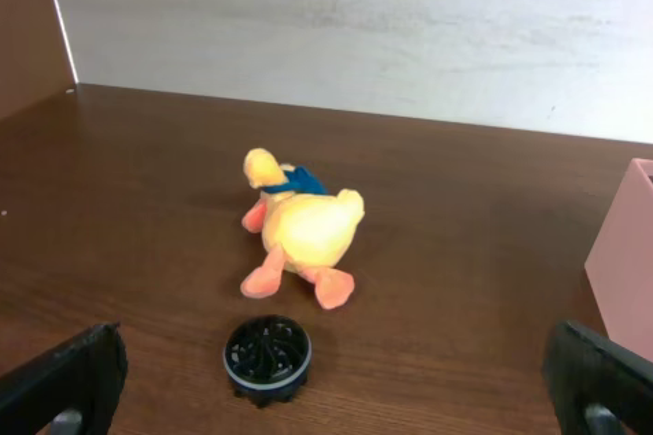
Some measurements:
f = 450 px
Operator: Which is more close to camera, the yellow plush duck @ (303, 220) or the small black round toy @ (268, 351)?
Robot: The small black round toy is the nearer one.
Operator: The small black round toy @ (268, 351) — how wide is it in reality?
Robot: Approximately 0.049 meters.
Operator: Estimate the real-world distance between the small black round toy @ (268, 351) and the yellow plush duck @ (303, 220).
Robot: Best guess: 0.097 meters.
